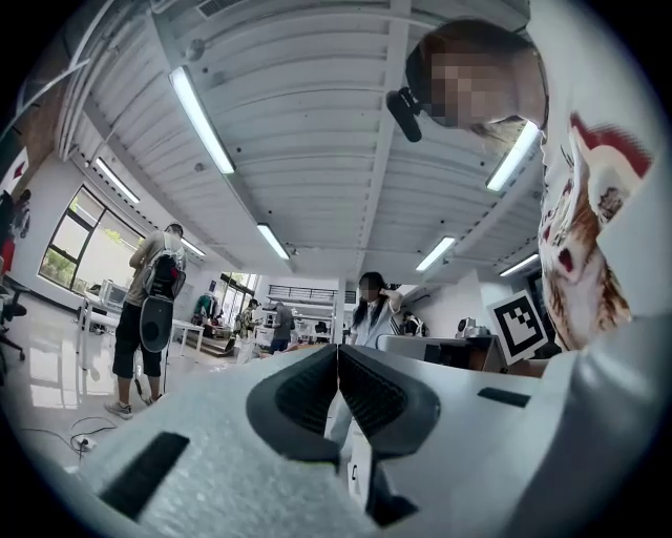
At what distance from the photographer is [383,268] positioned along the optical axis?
14.391ft

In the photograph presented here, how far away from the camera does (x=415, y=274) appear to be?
181.52 inches

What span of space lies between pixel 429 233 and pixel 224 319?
722.9 cm

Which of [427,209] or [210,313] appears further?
[210,313]

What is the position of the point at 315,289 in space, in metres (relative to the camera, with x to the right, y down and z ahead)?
(-0.758, 0.797, 5.984)

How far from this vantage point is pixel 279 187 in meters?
2.110

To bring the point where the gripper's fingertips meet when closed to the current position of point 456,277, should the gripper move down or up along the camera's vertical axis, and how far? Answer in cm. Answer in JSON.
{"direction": "down", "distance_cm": 24.6}

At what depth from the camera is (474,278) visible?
3.636m

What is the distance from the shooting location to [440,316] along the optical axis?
16.086 feet

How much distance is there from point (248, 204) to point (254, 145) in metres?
0.957

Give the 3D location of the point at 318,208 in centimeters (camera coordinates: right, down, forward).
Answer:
(-27.3, -98.1, 249.0)

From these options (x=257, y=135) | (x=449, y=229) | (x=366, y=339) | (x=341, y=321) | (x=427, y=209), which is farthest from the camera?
(x=341, y=321)

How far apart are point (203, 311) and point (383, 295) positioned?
6.368m

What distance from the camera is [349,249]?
334.0 centimetres

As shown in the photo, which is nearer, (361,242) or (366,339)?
(366,339)

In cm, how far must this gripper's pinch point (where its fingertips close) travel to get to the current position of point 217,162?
211.1

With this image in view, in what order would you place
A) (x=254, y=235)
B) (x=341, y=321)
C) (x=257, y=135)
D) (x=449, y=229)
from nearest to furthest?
1. (x=257, y=135)
2. (x=449, y=229)
3. (x=254, y=235)
4. (x=341, y=321)

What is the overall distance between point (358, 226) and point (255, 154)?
6.485ft

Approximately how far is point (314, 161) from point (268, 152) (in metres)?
0.583

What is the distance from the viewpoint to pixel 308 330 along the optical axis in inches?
151.93

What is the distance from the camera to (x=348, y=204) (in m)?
2.360

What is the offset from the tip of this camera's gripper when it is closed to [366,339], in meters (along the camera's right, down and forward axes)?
(0.247, 0.525, 1.101)

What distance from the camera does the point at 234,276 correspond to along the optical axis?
18.720 ft

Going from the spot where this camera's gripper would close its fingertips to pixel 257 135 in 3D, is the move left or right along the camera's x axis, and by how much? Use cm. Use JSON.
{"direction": "left", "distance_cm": 88.8}

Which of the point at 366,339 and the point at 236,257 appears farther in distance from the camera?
the point at 236,257

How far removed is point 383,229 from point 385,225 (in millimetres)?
114

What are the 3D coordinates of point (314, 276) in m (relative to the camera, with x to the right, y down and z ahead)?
(-0.639, 0.253, 4.805)
